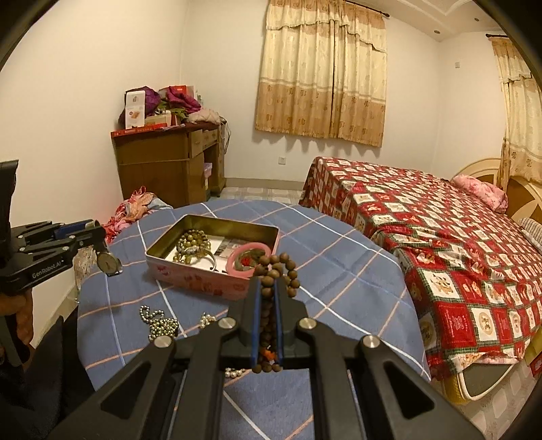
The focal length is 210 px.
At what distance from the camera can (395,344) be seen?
0.673 ft

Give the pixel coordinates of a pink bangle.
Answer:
(249,259)

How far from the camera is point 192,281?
0.286m

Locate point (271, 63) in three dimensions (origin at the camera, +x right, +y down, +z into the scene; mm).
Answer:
(77, -1784, 1683)

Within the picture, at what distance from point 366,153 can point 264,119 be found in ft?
4.230

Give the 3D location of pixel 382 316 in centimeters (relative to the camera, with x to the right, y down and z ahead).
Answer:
(17.4, 12.6, 25.0)

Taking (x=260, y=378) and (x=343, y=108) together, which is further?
(x=343, y=108)

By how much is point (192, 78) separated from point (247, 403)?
103.73 inches

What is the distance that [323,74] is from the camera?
5.616 ft

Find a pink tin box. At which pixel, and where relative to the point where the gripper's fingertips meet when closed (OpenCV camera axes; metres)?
(203,281), offset (-0.088, 0.035, 0.152)

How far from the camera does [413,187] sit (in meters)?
0.968

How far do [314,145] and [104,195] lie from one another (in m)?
2.135

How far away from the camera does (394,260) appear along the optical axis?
0.356 metres

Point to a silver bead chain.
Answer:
(159, 321)

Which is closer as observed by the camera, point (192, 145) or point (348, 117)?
point (192, 145)

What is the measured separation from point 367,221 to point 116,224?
1292mm

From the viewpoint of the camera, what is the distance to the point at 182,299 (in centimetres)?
28.0

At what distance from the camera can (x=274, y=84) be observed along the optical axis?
5.938 feet

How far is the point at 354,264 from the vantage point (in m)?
0.362

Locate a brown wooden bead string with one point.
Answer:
(274,270)

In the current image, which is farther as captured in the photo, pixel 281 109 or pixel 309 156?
pixel 309 156

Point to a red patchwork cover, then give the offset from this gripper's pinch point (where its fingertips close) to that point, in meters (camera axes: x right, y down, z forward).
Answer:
(440, 230), offset (0.541, -0.037, 0.339)
